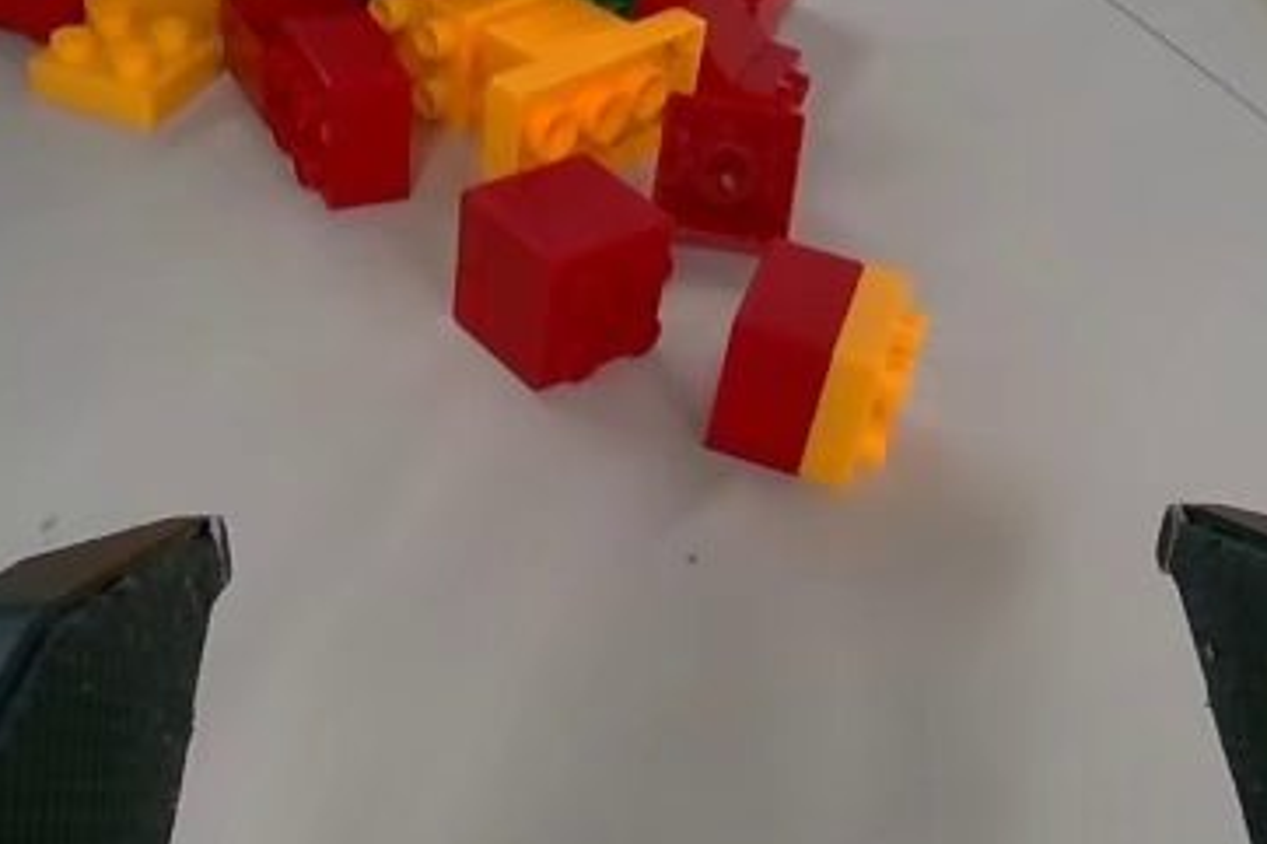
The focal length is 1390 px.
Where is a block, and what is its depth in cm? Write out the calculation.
Location: (565, 253)
Edges: (563, 162), (563, 379)
Size in the image = 379 - 162 = 217 px
Physical size ≈ 4.3 cm
Depth = focal length * physical size / size in the image = 1390 * 4.3 / 217 = 27.5 cm
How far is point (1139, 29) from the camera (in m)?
0.449
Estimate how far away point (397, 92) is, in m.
0.299
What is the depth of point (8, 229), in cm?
28.9
